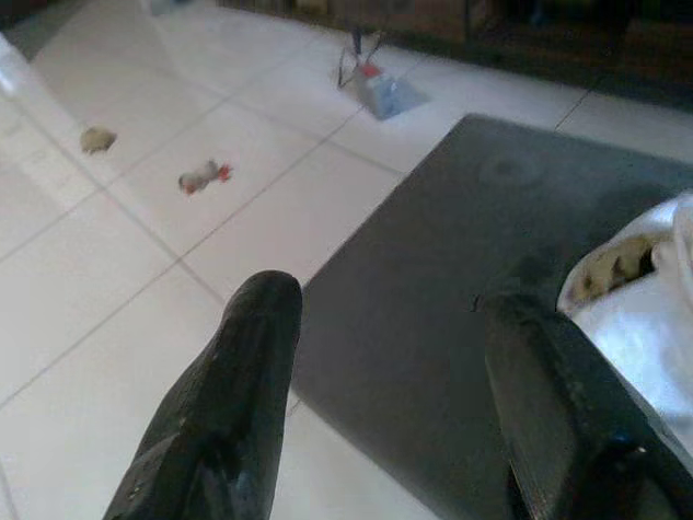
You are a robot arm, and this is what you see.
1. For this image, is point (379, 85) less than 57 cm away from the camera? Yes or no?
No
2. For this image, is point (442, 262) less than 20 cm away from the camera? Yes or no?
No
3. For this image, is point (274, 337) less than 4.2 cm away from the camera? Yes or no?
No
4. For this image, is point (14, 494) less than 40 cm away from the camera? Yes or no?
No
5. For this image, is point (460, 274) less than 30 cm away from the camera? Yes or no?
No
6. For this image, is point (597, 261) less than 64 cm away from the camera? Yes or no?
Yes
